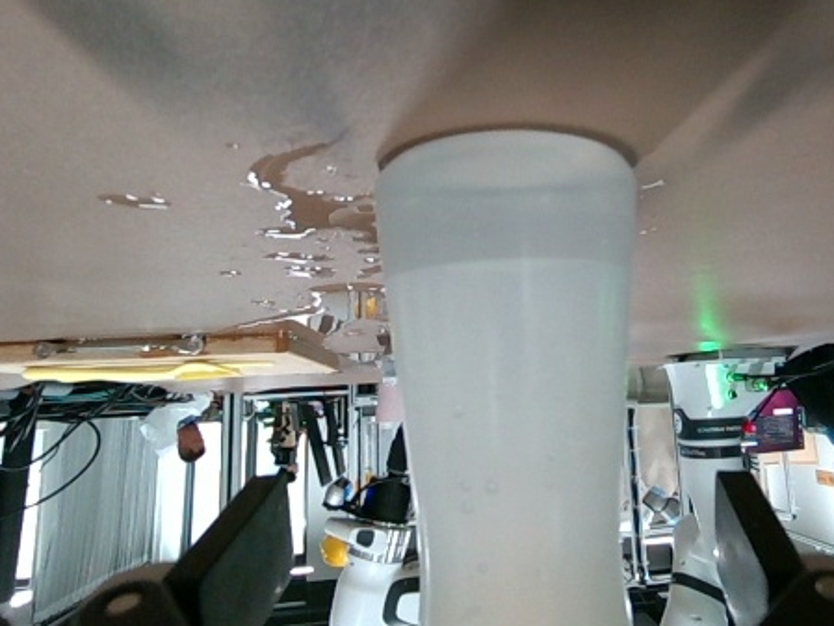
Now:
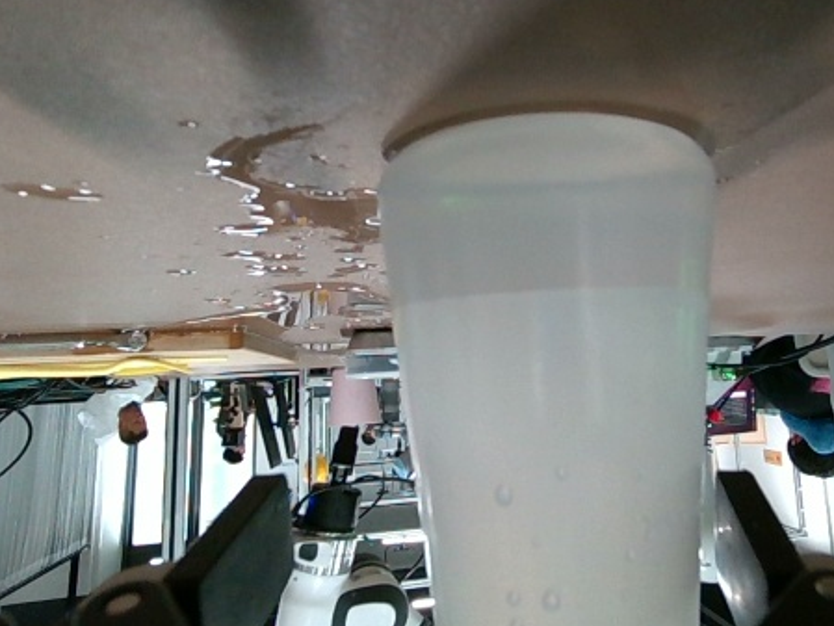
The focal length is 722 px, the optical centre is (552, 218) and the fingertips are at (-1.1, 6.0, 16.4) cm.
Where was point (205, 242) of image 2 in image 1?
[250, 244]
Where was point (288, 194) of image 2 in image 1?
[312, 200]
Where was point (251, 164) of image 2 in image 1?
[280, 175]
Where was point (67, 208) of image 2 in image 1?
[143, 215]
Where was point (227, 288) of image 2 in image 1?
[271, 290]
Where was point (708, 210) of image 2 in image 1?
[630, 212]
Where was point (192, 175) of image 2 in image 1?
[237, 185]
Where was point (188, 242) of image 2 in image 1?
[236, 244]
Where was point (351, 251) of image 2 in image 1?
[372, 252]
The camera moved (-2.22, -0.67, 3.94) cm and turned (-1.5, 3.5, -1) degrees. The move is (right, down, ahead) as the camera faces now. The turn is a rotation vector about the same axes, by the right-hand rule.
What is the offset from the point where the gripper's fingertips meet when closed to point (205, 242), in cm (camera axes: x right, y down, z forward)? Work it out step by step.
Same point in image 1: (250, 244)
Lens distortion: small
With the camera's turn undone = (250, 244) rotated by (1.5, -3.5, 1) degrees = (197, 220)
Disparity in y = 220 - 242 = -22 px
Pixels from centre = 220 - 218 = 2 px
Depth = (focal length × move down - pixels from centre × move ahead) / disparity = (722 × (-0.67) - 2 × 3.94) / (-22) = (-483.74 - 7.88) / (-22) = -491.62 / (-22) = 22.3 cm
Right of the camera = (x - centre x) × depth / focal length = (205 - 552) × 22.3 / 722 = -10.7 cm
Down from the camera = (y - centre y) × depth / focal length = (242 - 218) × 22.3 / 722 = 0.7 cm
From the fingertips = (right, down, depth) - fingertips = (-10.7, 0.7, 22.3) - (-1.1, 6.0, 16.4) = (-9.6, -5.3, 5.9) cm
Between the fingers? no
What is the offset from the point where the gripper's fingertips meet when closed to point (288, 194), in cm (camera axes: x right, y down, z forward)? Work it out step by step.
Same point in image 1: (312, 200)
Lens distortion: small
With the camera's turn undone = (312, 200) rotated by (1.5, -3.5, 1) degrees = (262, 176)
Disparity in x = 262 - 288 = -26 px
Pixels from centre = 262 - 552 = -290 px
Depth = (focal length × move right - pixels from centre × move ahead) / disparity = (722 × (-2.22) - (-290) × 3.94) / (-26) = (-1602.84 - (-1142.6)) / (-26) = -460.24 / (-26) = 17.7 cm
Right of the camera = (x - centre x) × depth / focal length = (288 - 552) × 17.7 / 722 = -6.5 cm
Down from the camera = (y - centre y) × depth / focal length = (194 - 218) × 17.7 / 722 = -0.6 cm
From the fingertips = (right, down, depth) - fingertips = (-6.5, -0.6, 17.7) - (-1.1, 6.0, 16.4) = (-5.4, -6.6, 1.3) cm
Between the fingers? no
